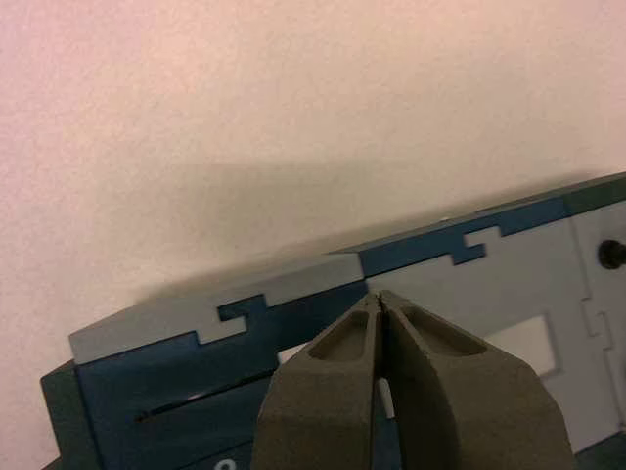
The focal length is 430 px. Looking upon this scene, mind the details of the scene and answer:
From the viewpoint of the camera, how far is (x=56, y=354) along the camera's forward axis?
0.22 metres

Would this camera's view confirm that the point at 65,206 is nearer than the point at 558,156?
Yes

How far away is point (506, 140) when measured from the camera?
0.895 ft

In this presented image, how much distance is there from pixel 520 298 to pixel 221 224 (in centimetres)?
15.5

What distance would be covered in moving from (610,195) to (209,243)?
201 mm

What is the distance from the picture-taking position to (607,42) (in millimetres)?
295

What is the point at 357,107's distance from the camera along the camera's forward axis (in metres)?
0.26

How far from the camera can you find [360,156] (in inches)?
9.98

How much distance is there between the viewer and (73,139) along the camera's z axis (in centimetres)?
22.6

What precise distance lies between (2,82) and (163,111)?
7.4 cm

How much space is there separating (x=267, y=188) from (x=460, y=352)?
0.17 meters

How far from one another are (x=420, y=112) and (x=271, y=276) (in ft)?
0.54

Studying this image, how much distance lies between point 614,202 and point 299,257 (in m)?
0.16

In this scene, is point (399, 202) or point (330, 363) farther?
point (399, 202)

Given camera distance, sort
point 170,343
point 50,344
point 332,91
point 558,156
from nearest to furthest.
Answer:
point 170,343 < point 50,344 < point 332,91 < point 558,156

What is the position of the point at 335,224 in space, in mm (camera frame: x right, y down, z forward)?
(13, -6, 248)

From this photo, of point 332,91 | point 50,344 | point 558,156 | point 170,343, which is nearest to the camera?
point 170,343

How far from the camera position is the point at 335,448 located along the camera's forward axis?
6.9 cm

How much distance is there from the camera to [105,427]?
0.458 feet

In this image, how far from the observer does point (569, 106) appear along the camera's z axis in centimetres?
28.5

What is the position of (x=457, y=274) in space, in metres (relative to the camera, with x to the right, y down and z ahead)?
(0.058, 0.016, 0.167)

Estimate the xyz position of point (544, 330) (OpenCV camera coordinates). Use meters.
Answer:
(0.099, 0.041, 0.173)

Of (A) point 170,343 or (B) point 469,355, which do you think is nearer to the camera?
(B) point 469,355
